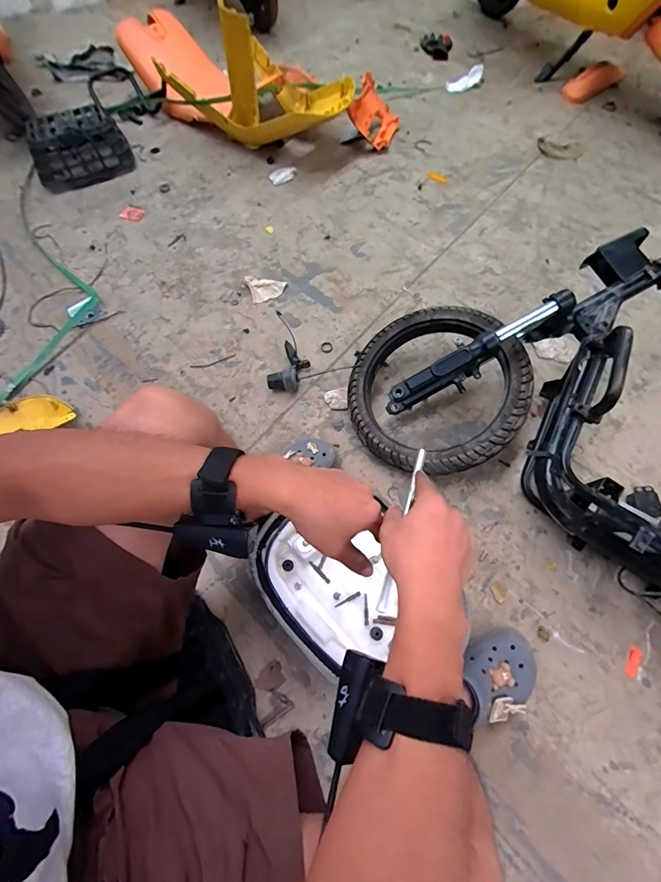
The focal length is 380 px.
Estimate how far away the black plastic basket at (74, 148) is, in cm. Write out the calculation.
Endpoints: (33, 164), (125, 136)
True span ≈ 29.9 cm
Span in pixels = √((125 − 33)² + (164 − 136)²) = 96 px
Depth = focal length × true span ÷ span in pixels = 380 × 29.9 ÷ 96 = 118.4 cm
